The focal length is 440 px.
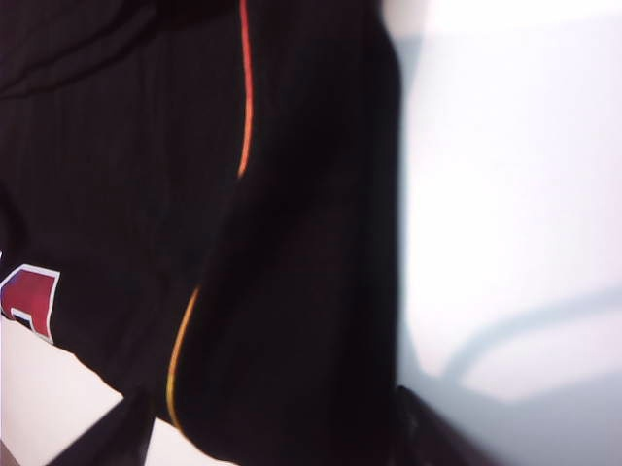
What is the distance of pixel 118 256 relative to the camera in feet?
0.60

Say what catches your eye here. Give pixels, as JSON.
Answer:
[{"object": "yellow-orange piping", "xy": [175, 359]}]

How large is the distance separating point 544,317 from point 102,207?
0.18 metres

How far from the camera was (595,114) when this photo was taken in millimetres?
79

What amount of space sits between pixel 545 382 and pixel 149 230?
5.51 inches

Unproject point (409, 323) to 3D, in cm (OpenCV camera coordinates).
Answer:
(2.2, 2.2, 10.6)

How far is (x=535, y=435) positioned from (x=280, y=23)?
112mm

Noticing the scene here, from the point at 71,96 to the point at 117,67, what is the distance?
0.148 feet

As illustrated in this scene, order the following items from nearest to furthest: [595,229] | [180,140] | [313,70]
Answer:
1. [595,229]
2. [313,70]
3. [180,140]

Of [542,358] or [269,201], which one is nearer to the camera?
[542,358]

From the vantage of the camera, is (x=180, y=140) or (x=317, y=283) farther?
(x=180, y=140)

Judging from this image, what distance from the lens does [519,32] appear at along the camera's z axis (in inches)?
3.38

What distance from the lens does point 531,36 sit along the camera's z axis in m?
0.09

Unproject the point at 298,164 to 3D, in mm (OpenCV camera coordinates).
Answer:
(-4, -17, 109)

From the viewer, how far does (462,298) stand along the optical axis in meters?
0.10

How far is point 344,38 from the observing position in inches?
4.15

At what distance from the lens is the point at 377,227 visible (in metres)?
0.11

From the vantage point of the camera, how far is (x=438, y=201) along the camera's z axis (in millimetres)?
99
